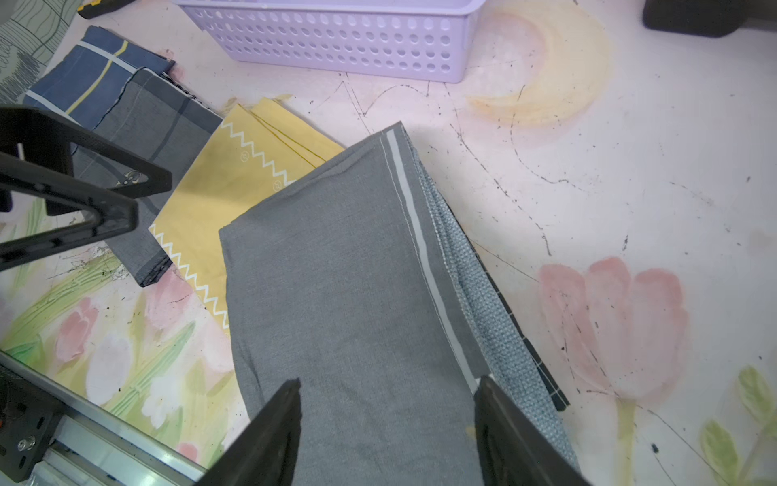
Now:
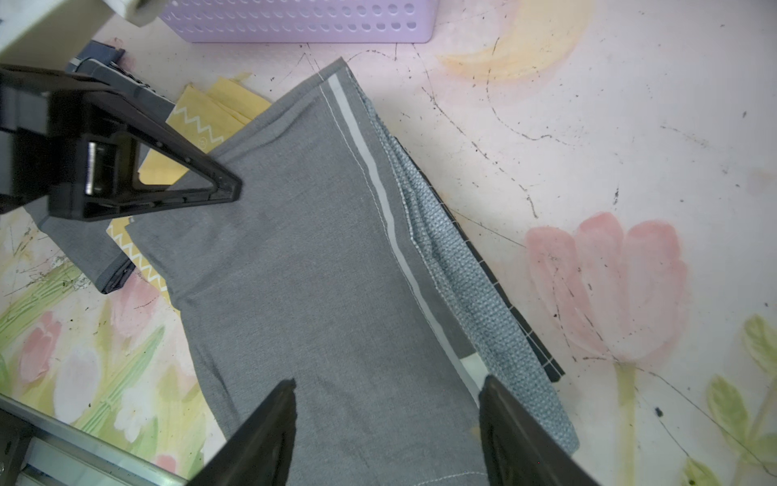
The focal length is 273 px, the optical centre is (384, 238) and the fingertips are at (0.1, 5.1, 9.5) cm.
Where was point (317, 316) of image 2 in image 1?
[344, 328]
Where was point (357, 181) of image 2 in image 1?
[396, 210]
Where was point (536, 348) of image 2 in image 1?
[545, 378]
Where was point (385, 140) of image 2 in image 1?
[423, 179]
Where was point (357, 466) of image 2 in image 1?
[371, 470]
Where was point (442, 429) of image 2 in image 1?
[453, 444]
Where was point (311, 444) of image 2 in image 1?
[331, 444]
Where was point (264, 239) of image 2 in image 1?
[307, 252]
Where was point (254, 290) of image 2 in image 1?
[290, 296]
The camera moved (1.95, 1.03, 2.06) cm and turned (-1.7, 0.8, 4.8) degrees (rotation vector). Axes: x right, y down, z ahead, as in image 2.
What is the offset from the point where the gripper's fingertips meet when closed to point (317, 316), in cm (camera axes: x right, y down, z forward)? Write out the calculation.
Match in image 1: (344, 328)
Lens distortion: small
With the camera's turn undone = (344, 328) rotated by (1.7, -0.8, -4.8) degrees = (348, 322)
Parallax in x = 348 - 317 = 31 px
Pixels from centre = 348 - 384 = -36 px
Depth = (focal length · move right - pixels from centre · move ahead) / parallax = (273 · 1.95 - (-36) · 2.06) / 31 = (532.35 - (-74.16)) / 31 = 606.51 / 31 = 19.6 cm
Right of the camera ≈ -4.8 cm
Down from the camera ≈ 5.2 cm
From the fingertips = (right, down, depth) - fingertips = (-4.8, 5.2, 19.6) - (0.1, 5.1, 9.5) = (-4.9, 0.1, 10.1) cm
Between the fingers? no
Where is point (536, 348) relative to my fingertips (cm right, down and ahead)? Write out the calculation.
Match in image 1: (545, 378)
Lens distortion: small, but non-square pixels can throw off triangulation
Depth ≈ 19.4 cm
Right of the camera ≈ 10.9 cm
Down from the camera ≈ 7.3 cm
From the fingertips = (right, down, depth) - fingertips = (10.9, 7.3, 19.4) - (0.1, 5.1, 9.5) = (10.8, 2.2, 9.9) cm
Between the fingers? no
